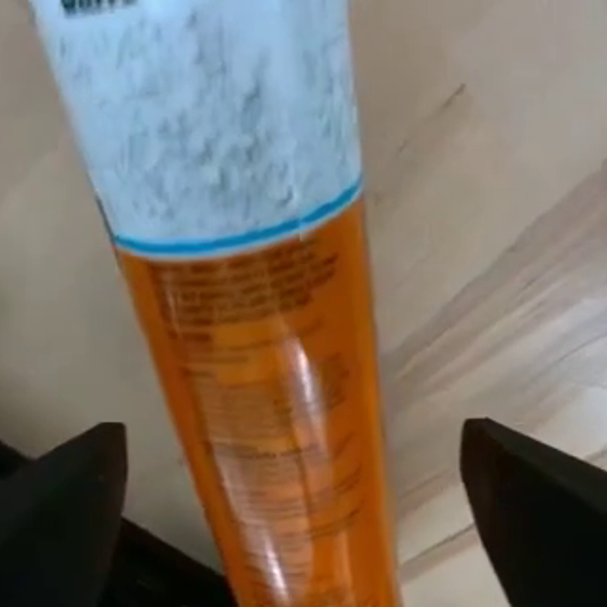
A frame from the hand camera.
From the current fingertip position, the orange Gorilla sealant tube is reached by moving 2 centimetres left, 6 centimetres up and 0 centimetres back.
